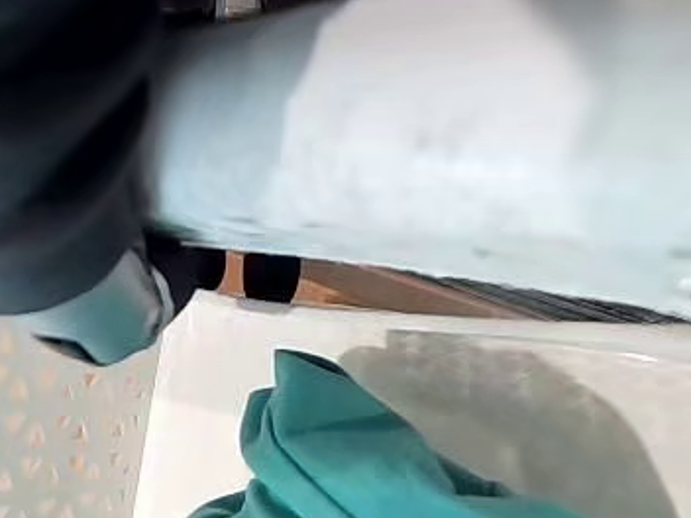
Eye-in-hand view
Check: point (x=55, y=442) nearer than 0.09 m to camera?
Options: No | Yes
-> No
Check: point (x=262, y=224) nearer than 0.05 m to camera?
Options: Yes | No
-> No
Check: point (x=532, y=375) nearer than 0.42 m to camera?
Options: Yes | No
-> Yes
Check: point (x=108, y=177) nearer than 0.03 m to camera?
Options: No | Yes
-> No
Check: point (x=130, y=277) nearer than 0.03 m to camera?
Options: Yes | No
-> No
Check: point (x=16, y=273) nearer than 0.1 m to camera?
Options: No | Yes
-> Yes
